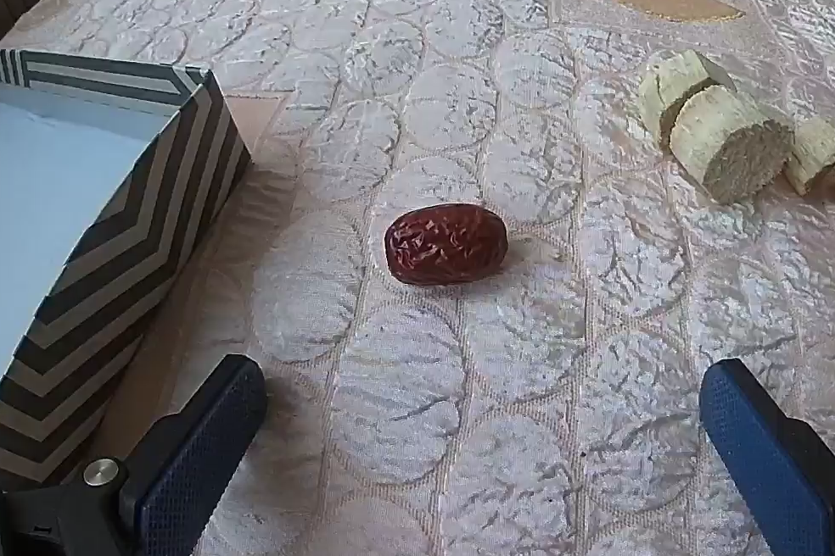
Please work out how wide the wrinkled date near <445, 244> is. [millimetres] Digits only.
19
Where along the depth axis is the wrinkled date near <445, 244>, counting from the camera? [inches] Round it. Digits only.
5
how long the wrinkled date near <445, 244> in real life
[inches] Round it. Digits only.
1
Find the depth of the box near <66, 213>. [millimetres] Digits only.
140
